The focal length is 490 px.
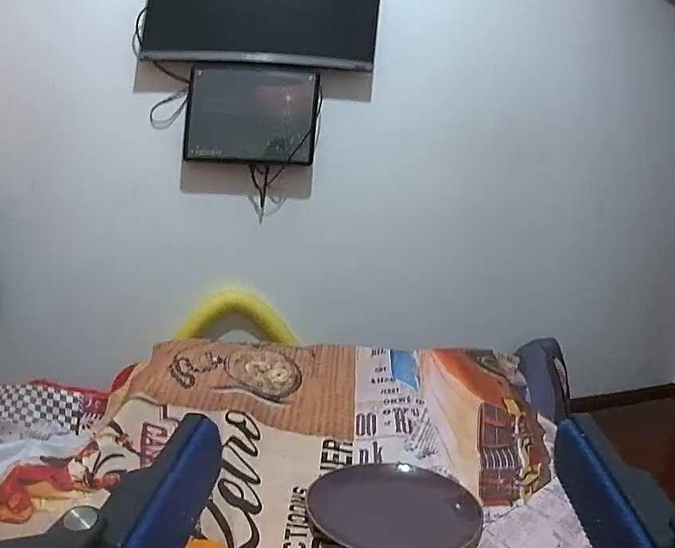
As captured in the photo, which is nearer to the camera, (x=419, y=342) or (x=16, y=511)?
(x=16, y=511)

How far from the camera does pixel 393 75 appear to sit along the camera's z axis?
150.0 cm

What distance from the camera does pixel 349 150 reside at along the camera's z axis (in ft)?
5.00

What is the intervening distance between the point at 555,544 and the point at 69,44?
1.75 m

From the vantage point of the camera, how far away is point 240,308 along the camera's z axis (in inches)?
60.11

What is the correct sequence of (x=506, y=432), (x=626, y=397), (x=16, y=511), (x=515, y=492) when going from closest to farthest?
(x=16, y=511)
(x=515, y=492)
(x=506, y=432)
(x=626, y=397)

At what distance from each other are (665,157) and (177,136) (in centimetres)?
196.6

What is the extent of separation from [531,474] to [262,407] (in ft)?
1.28

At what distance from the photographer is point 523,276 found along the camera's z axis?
1730 millimetres

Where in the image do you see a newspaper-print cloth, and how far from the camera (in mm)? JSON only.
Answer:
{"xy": [262, 460], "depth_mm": 583}

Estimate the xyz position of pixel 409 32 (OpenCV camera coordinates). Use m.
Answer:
(0.224, -0.811, 1.477)

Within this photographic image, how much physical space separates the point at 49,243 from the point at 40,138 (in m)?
0.34

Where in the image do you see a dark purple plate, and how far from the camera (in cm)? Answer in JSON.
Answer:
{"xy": [393, 511], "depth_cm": 49.4}

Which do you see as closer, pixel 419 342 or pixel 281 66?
pixel 281 66

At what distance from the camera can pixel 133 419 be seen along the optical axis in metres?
0.59

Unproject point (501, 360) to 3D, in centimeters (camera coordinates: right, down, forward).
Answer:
(33.7, 17.8, 95.5)

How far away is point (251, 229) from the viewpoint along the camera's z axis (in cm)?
152.0

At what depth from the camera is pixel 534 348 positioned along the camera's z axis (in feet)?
5.34

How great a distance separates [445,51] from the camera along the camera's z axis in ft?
4.95
